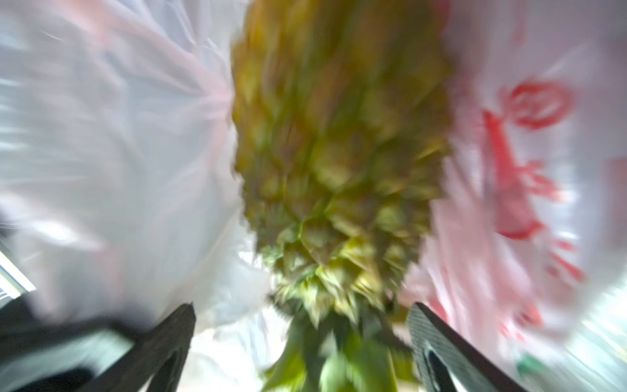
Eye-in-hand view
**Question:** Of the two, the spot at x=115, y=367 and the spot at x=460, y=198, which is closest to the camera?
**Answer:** The spot at x=115, y=367.

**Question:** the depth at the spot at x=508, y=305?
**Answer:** 11.6 cm.

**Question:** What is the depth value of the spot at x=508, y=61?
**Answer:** 9.0 cm.

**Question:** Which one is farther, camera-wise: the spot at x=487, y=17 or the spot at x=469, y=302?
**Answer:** The spot at x=469, y=302.

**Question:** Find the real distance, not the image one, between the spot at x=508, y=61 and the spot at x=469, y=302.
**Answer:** 11.9 cm.

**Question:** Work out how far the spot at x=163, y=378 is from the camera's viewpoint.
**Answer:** 8.0 cm.

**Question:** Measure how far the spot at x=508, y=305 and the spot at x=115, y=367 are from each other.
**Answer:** 17.1 cm.

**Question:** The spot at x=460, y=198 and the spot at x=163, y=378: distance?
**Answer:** 15.5 cm.

